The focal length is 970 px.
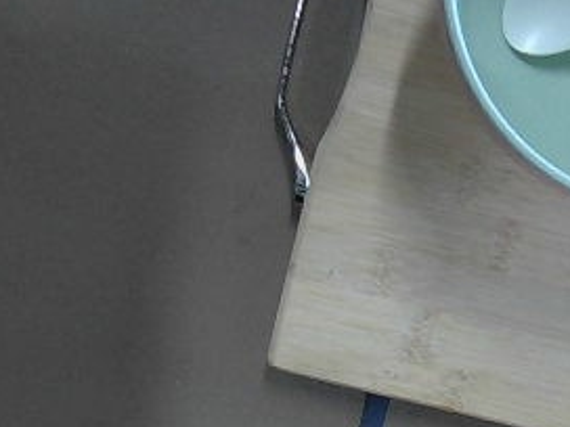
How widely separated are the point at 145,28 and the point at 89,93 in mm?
30

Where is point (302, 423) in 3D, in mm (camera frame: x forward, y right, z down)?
(349, 6, 77)

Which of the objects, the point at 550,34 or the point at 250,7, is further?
the point at 250,7

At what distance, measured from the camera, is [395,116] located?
1.107ft

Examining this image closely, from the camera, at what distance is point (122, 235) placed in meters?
0.351

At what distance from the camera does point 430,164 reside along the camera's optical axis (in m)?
0.337

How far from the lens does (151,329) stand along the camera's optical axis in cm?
35.1

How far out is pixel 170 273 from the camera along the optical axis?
1.150 feet

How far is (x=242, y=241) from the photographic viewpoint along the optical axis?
0.349m

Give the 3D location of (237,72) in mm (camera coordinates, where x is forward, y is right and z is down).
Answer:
(348, -16, -49)

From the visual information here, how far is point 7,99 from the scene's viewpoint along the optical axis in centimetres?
35.3

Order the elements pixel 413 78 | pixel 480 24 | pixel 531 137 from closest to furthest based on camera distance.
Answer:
1. pixel 531 137
2. pixel 480 24
3. pixel 413 78

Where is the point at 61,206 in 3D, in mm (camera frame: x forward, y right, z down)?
(352, -78, -2)

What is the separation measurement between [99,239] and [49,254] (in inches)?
0.73

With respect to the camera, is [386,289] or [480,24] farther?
[386,289]

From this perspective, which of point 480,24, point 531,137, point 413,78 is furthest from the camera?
point 413,78

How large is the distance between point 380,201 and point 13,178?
0.129m

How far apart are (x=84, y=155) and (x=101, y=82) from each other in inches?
1.03

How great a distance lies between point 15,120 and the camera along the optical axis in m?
0.353

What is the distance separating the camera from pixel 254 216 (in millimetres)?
349

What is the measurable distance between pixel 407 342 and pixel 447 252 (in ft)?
0.115

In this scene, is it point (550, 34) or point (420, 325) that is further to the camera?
point (420, 325)

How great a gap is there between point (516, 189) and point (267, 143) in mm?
89
